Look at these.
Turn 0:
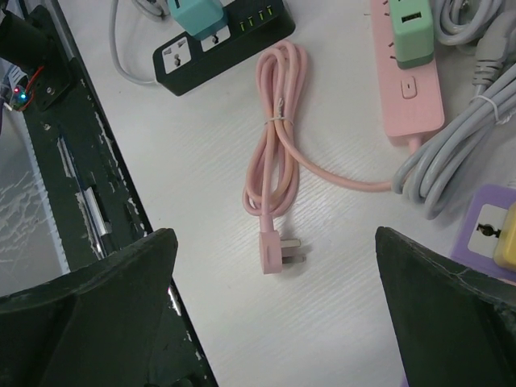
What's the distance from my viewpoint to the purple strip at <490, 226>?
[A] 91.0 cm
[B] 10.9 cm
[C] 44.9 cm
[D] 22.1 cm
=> [D] 22.1 cm
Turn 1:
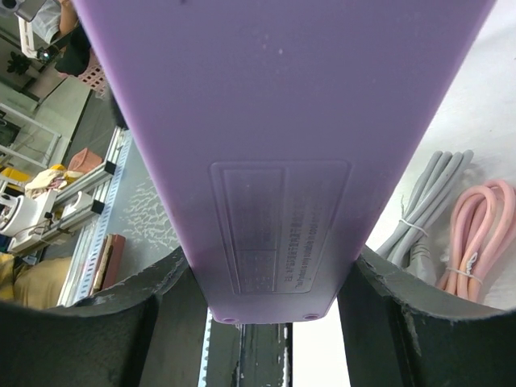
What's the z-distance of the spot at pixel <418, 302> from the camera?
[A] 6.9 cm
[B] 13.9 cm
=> [A] 6.9 cm
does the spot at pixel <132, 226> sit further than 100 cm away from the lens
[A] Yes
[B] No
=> [B] No
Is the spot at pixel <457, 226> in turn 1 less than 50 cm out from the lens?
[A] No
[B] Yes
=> [B] Yes
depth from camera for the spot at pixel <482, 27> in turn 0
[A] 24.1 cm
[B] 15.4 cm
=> [A] 24.1 cm
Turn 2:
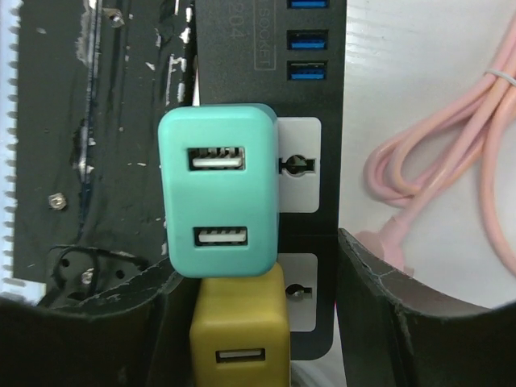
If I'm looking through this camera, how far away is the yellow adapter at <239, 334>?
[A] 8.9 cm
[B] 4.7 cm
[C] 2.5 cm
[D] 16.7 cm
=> [A] 8.9 cm
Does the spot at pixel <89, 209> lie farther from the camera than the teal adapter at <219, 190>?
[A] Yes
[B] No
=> [A] Yes
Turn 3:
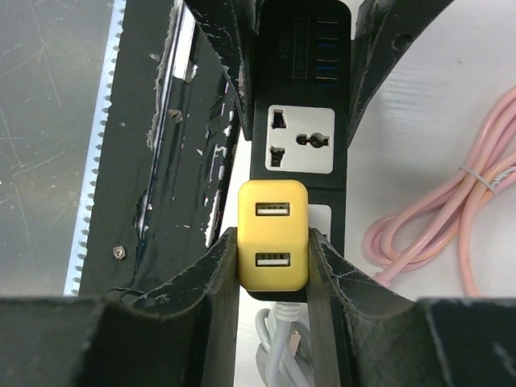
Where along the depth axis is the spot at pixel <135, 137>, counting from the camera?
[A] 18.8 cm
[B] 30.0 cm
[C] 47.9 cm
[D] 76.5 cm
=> [B] 30.0 cm
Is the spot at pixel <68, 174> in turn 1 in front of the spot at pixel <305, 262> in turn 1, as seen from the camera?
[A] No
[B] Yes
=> [A] No
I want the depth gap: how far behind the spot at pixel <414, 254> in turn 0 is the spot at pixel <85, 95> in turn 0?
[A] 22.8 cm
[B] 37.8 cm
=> [B] 37.8 cm
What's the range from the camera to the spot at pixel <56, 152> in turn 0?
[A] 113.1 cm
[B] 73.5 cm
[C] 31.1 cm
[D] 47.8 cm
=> [D] 47.8 cm
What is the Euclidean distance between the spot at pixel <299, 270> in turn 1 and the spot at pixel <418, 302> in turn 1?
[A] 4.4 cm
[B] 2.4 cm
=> [A] 4.4 cm
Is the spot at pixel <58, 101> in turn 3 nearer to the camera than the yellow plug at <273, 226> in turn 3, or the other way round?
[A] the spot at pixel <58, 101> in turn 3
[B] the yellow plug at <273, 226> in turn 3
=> [B] the yellow plug at <273, 226> in turn 3
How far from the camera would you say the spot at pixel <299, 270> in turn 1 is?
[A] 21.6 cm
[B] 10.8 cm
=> [B] 10.8 cm
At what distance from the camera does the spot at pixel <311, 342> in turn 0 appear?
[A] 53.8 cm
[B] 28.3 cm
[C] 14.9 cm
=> [B] 28.3 cm
